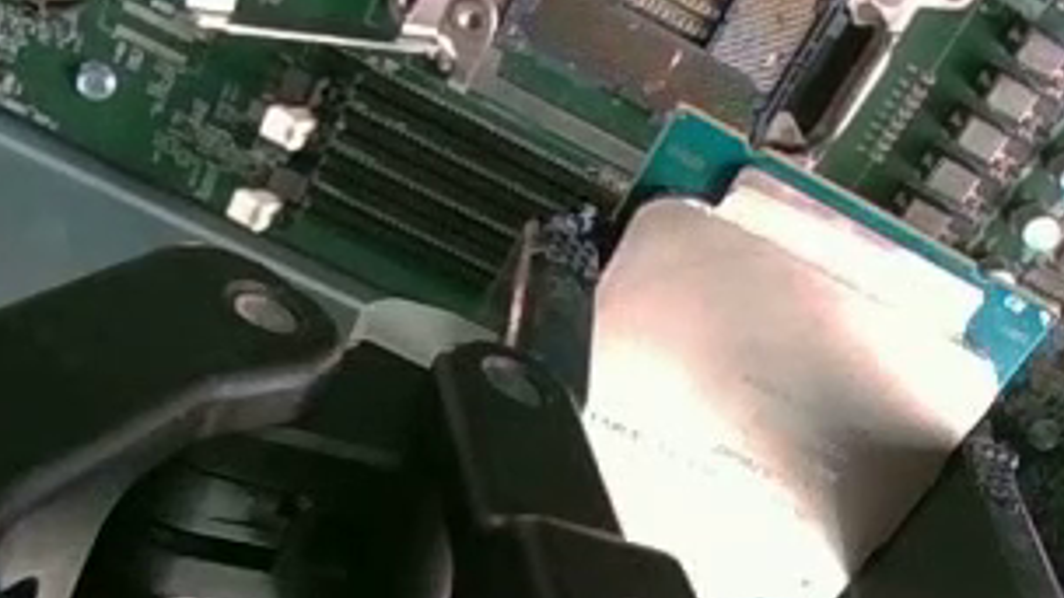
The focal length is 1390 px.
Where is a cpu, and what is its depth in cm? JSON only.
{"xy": [799, 421], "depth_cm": 15.0}
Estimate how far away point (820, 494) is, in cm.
15.4
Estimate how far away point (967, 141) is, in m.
0.289
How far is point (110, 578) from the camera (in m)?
0.102
